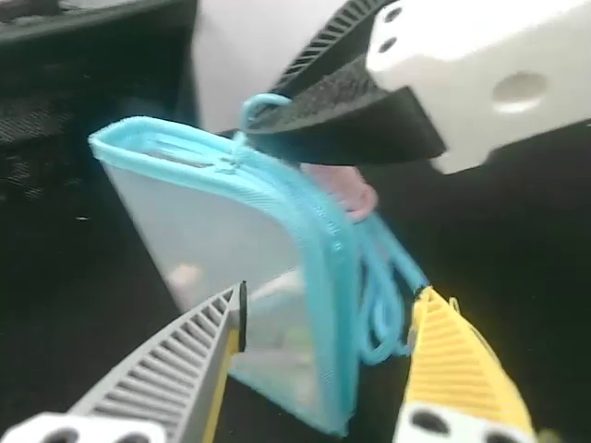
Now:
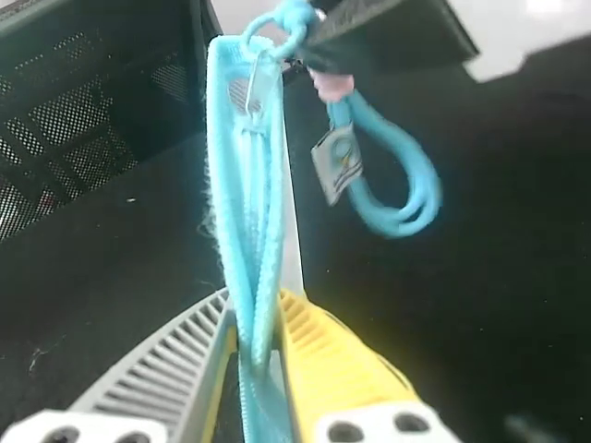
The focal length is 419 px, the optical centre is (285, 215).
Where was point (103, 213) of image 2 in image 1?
[30, 222]
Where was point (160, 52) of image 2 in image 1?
[131, 84]
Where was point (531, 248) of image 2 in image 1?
hidden
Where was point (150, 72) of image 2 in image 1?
[117, 100]
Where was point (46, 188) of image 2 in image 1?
out of view
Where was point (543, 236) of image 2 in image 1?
hidden
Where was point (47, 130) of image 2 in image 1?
out of view
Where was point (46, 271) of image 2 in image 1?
out of view
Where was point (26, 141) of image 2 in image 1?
out of view
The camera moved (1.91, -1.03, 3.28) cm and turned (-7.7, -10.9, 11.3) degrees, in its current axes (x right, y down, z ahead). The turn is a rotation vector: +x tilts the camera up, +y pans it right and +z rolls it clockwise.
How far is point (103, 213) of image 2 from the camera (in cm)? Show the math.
Match in image 1: (30, 222)
Lens distortion: small
Without the rotation = (30, 222) rotated by (7.7, 10.9, -11.3) degrees = (129, 206)
Shift in x = 129 - 103 = 26 px
Pixels from centre = 129 - 285 = -156 px
Depth = (focal length * move right - pixels from centre * move ahead) / shift = (419 * 1.91 - (-156) * 3.28) / 26 = (800.29 - (-511.68)) / 26 = 1311.97 / 26 = 50.5 cm
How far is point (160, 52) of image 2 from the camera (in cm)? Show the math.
Match in image 1: (131, 84)
Lens distortion: small
Without the rotation = (131, 84) rotated by (7.7, 10.9, -11.3) degrees = (184, 54)
Shift in x = 184 - 160 = 24 px
Pixels from centre = 184 - 285 = -101 px
Depth = (focal length * move right - pixels from centre * move ahead) / shift = (419 * 1.91 - (-101) * 3.28) / 24 = (800.29 - (-331.28)) / 24 = 1131.57 / 24 = 47.1 cm
